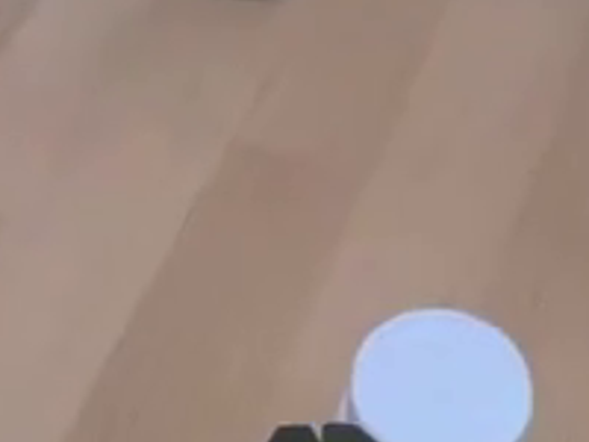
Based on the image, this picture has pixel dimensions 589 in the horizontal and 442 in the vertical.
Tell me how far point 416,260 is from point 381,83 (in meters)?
0.073

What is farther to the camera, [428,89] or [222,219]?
[428,89]

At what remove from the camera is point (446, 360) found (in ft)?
0.600

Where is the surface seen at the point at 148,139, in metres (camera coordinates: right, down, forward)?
(-0.049, -0.026, 0.321)

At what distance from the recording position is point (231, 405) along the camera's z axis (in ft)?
0.857

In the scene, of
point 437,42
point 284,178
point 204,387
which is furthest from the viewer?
point 437,42

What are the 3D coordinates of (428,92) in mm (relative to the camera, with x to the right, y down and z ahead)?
(44, -42, 332)

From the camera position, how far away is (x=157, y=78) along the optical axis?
1.108 feet

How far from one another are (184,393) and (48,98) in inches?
4.97

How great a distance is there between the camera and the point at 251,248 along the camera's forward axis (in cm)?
29.4

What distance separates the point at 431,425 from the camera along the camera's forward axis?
17.5 centimetres

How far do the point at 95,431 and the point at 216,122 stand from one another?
117 millimetres

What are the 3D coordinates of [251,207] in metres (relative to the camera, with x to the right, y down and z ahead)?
(-0.014, -0.004, 0.303)

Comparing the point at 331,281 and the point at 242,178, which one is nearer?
the point at 331,281

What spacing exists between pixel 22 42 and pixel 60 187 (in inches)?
2.78

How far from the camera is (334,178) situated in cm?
30.9

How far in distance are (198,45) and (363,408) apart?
7.87 inches

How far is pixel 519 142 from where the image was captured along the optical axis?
1.043 feet

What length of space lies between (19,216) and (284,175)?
8.6cm

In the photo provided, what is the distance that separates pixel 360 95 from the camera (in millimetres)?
331

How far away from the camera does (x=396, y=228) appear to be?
298 millimetres

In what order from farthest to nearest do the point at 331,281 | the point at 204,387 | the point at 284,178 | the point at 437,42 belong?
the point at 437,42, the point at 284,178, the point at 331,281, the point at 204,387

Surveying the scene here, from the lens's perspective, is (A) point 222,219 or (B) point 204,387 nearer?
(B) point 204,387
